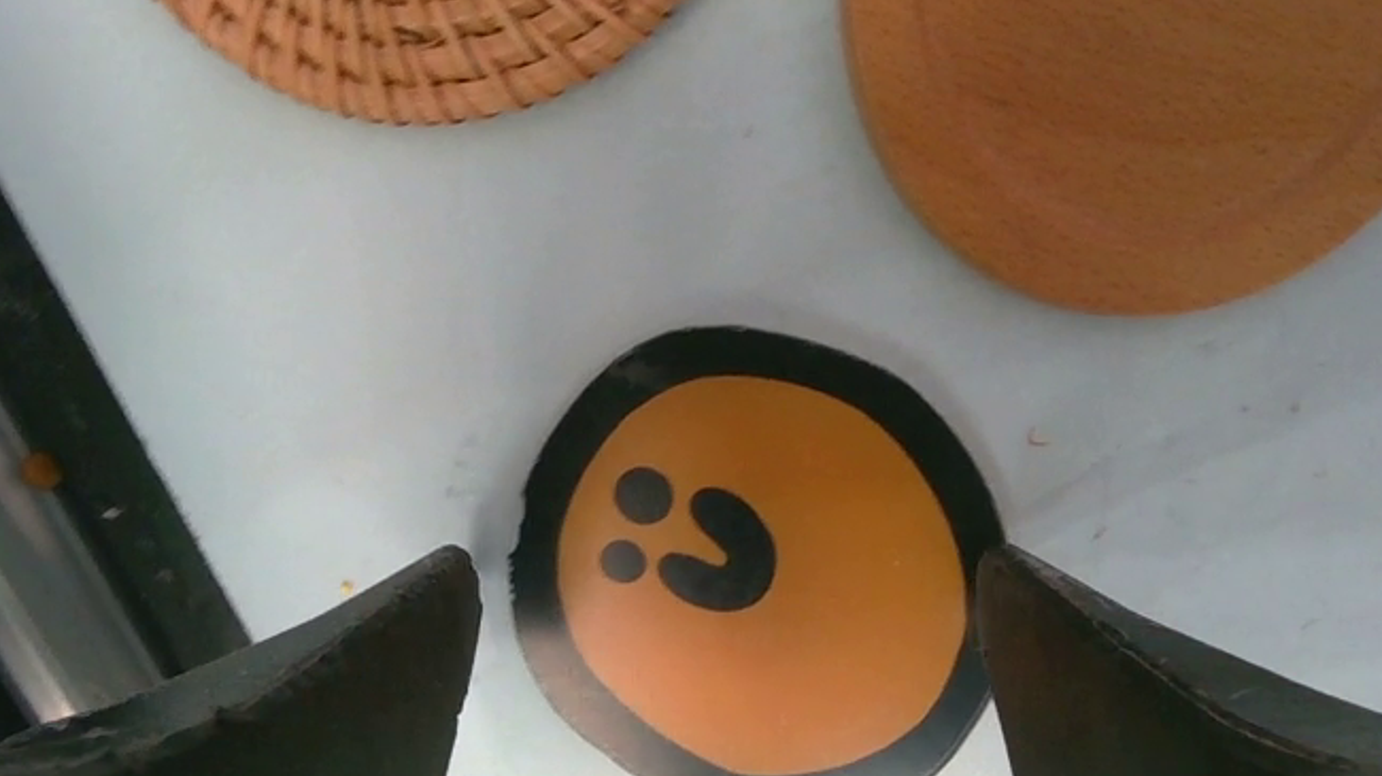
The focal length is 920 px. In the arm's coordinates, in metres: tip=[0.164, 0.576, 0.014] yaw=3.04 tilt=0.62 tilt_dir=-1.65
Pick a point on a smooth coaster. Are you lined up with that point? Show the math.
Smooth coaster: pixel (760, 530)
Going straight down, the gripper lands at: (722, 553)
Offset right in the picture ≈ 0.006 m
Offset up in the picture ≈ 0.004 m
Picture right, in the arm's axes = (cos(yaw), sin(yaw)) = (cos(3.04), sin(3.04)) = (-0.995, 0.101)
Picture up, in the arm's axes = (-sin(yaw), cos(yaw)) = (-0.101, -0.995)
Move = offset right × picture right + offset up × picture up = 0.006 × (-0.995, 0.101) + 0.004 × (-0.101, -0.995) = (-0.006, -0.003) m
Goal = tip + move = (0.164, 0.576) + (-0.006, -0.003) = (0.158, 0.573) m
Length of the move = √((-0.006)² + (-0.003)²) = 0.007 m
Lined up (within 0.02 m)? 0.007 < 0.02, so yes
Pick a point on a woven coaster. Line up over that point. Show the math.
Woven coaster: pixel (402, 30)
Going straight down, the gripper lands at: (722, 553)
Offset right in the picture ≈ -0.043 m
Offset up in the picture ≈ 0.080 m
Picture right, in the arm's axes = (cos(yaw), sin(yaw)) = (cos(3.04), sin(3.04)) = (-0.995, 0.101)
Picture up, in the arm's axes = (-sin(yaw), cos(yaw)) = (-0.101, -0.995)
Move = offset right × picture right + offset up × picture up = -0.043 × (-0.995, 0.101) + 0.080 × (-0.101, -0.995) = (0.035, -0.084) m
Goal = tip + move = (0.164, 0.576) + (0.035, -0.084) = (0.199, 0.492) m
Length of the move = √(0.035² + (-0.084)²) = 0.091 m
Already lined up (within 0.02 m)? 0.091 ≥ 0.02, so no
